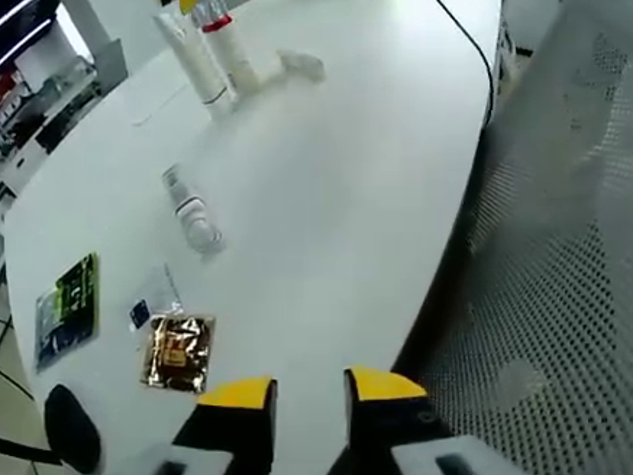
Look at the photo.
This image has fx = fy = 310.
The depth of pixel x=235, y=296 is 233 mm.
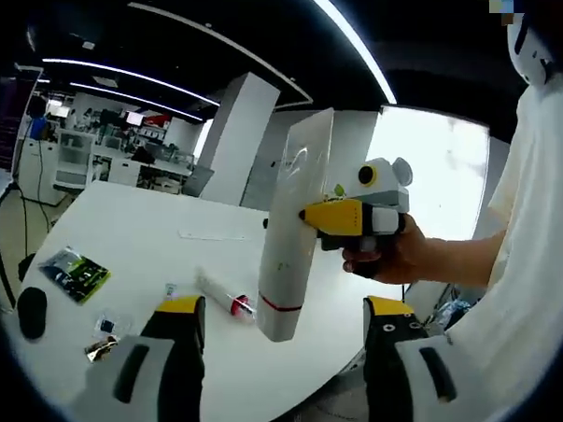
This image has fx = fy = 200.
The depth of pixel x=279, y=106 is 3883 mm.
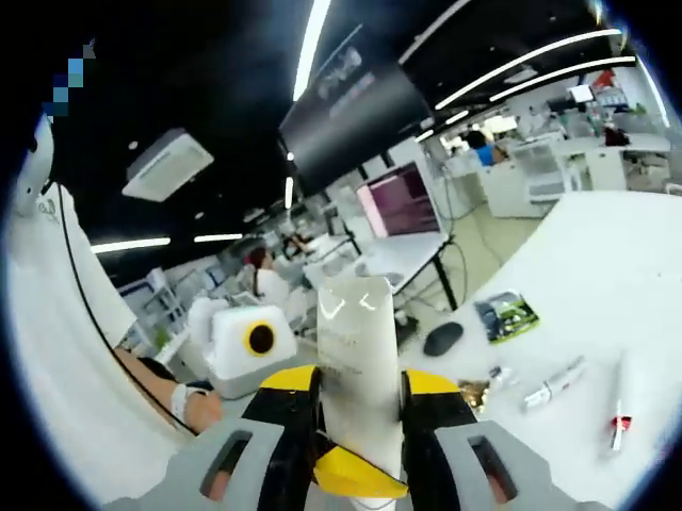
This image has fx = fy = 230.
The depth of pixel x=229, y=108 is 1698 mm.
